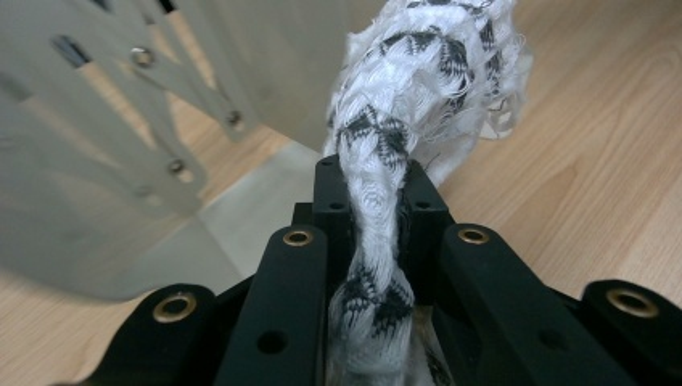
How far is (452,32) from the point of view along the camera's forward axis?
3.89 inches

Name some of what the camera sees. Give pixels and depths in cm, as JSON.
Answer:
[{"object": "cloth", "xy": [378, 200], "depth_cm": 8.4}]

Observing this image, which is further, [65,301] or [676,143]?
[65,301]

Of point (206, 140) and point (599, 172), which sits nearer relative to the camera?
point (599, 172)

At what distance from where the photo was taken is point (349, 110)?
0.309ft

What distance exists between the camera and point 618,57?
0.222m

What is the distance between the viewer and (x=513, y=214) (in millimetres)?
175

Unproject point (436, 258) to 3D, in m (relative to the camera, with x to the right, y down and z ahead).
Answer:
(0.023, 0.016, 0.084)

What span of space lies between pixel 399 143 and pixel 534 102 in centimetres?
17.1

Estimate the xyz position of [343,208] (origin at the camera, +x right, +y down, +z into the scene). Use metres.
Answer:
(0.001, 0.003, 0.083)

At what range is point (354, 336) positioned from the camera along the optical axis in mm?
74

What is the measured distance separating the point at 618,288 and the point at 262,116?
0.736ft

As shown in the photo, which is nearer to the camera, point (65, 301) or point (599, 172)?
point (599, 172)

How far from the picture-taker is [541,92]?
0.720 ft

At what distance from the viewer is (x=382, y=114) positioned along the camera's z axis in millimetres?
90

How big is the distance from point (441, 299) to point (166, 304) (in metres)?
0.055

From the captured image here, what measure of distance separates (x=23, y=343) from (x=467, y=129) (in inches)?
9.96

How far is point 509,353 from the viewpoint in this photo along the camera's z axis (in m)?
0.049
